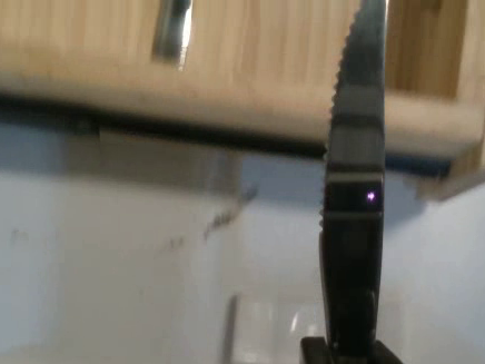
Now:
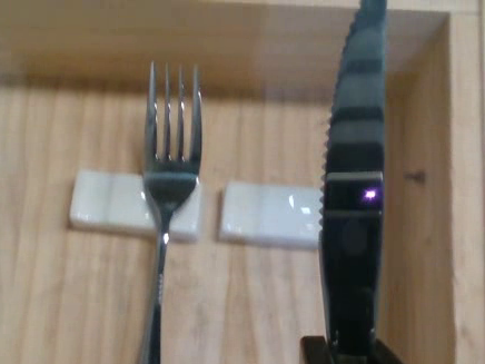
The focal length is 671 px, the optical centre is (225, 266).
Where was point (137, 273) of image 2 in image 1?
out of view
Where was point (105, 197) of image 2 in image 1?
out of view
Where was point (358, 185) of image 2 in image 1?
moved
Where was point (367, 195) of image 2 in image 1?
moved
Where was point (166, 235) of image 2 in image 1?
out of view
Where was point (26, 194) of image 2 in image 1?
out of view
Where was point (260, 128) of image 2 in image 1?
out of view
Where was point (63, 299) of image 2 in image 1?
out of view
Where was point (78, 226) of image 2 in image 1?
out of view
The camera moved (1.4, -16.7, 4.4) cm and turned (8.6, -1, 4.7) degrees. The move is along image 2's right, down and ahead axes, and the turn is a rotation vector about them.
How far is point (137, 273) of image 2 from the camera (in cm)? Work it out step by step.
Same point in image 1: out of view, so can't triangulate
Depth ≈ 39.0 cm
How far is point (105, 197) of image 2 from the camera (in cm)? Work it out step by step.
Same point in image 1: out of view, so can't triangulate
Depth ≈ 38.3 cm
